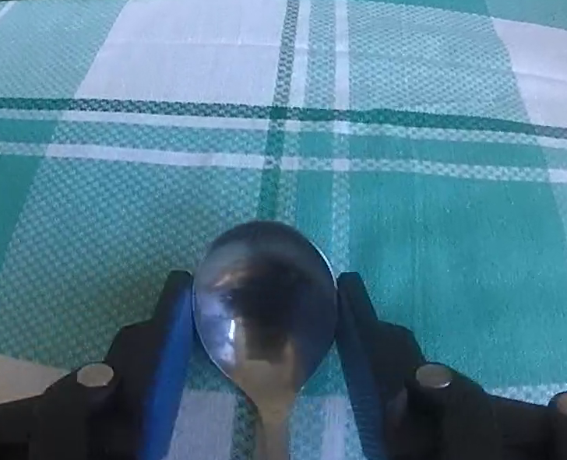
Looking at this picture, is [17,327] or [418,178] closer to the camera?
[17,327]

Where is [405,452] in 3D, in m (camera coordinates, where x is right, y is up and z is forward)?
(0.021, -0.039, 0.074)

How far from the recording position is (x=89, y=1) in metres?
0.199

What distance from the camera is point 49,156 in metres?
0.151

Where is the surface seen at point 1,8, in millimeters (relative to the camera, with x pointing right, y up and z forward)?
(-148, 110, 198)

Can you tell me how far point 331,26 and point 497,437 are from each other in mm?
173

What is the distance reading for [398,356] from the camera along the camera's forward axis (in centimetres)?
9.1

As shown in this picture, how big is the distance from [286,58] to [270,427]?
134mm

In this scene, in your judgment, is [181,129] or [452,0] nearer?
[181,129]

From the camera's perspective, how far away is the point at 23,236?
0.135m

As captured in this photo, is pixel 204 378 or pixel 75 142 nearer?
pixel 204 378

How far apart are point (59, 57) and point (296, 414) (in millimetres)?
166

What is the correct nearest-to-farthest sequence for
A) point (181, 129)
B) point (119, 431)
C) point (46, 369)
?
point (119, 431) < point (46, 369) < point (181, 129)

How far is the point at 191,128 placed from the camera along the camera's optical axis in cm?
15.9

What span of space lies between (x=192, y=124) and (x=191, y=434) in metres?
0.101

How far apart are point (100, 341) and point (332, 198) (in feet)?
0.262

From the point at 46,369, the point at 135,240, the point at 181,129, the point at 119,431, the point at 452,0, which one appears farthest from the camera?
the point at 452,0

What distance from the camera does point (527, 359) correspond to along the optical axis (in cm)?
12.0

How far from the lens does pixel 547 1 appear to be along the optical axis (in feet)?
0.700

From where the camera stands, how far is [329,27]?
0.624 ft

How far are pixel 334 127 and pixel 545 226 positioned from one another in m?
0.081

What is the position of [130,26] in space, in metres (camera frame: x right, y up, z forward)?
(-0.067, 0.088, 0.188)

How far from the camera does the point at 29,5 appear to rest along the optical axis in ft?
0.649
